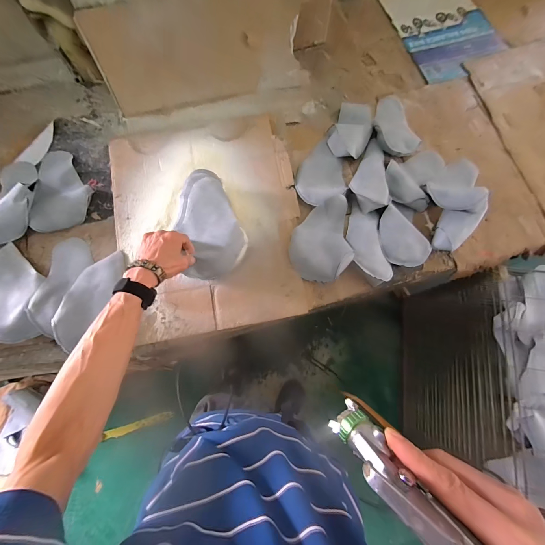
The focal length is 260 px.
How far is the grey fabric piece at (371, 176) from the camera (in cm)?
80.3
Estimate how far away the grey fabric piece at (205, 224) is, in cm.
62.1
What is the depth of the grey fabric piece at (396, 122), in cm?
88.9
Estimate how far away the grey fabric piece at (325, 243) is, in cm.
69.2
